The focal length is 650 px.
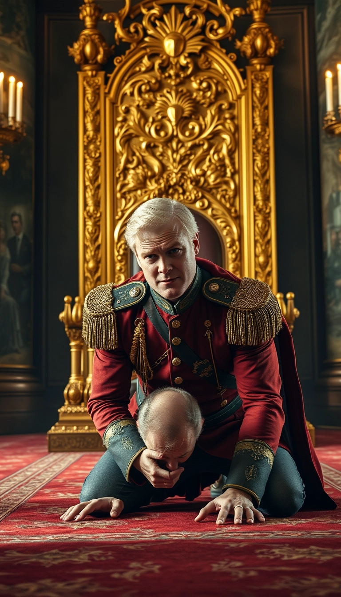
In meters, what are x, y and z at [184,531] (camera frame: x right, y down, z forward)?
(0.04, 0.68, 1.91)

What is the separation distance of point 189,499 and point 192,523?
49 cm

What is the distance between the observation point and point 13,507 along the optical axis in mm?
2504

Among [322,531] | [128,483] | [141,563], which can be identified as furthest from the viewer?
[128,483]

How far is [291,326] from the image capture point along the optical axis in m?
5.24

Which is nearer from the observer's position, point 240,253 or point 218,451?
point 218,451

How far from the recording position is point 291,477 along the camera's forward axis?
2203 mm

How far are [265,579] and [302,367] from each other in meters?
5.38

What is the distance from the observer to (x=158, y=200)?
228 centimetres

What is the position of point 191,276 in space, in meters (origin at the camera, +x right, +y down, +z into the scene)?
(0.07, -0.08, 2.28)

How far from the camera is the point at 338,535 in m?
1.84

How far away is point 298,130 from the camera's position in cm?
684

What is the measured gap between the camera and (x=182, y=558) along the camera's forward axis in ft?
5.16

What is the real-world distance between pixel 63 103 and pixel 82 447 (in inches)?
149

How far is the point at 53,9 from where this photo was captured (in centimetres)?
698

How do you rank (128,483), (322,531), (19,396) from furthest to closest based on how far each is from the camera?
(19,396) > (128,483) > (322,531)

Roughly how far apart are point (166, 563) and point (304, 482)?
39.0 inches

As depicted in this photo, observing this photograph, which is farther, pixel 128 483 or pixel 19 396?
pixel 19 396

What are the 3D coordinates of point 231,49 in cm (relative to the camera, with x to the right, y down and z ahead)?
(63, -260, 681)

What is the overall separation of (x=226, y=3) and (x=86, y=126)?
200 centimetres

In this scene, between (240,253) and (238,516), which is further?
(240,253)

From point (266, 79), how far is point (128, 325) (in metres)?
5.01

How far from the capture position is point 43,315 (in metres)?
6.72
